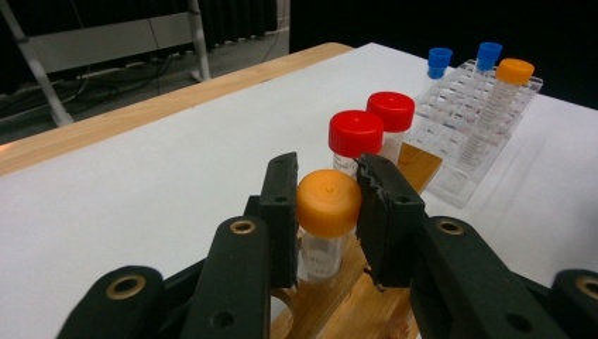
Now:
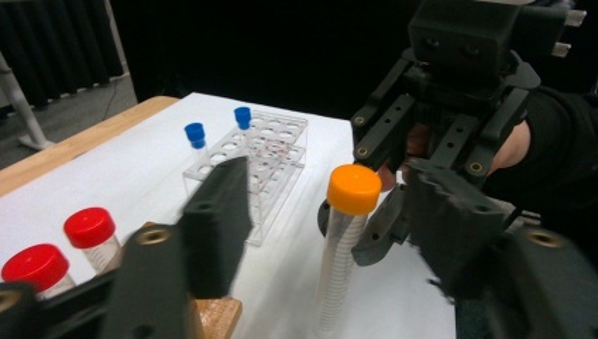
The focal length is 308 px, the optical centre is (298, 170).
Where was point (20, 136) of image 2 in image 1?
[192, 70]
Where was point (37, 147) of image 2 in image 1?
[202, 82]
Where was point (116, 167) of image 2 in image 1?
[303, 95]
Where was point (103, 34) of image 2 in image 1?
out of view
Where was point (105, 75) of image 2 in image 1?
[262, 29]
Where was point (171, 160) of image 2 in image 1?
[355, 100]
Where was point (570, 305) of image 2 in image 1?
on the gripper
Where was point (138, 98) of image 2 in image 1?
[291, 51]
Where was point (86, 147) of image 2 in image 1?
[272, 75]
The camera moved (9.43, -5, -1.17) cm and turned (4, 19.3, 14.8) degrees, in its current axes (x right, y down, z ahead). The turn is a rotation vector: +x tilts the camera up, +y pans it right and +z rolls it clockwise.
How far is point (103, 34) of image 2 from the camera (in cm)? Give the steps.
Match in image 1: out of view, so can't triangulate
Depth ≈ 220.2 cm
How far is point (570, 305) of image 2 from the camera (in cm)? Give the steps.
Match in image 1: it moves with the camera, so can't triangulate
Depth ≈ 4.8 cm
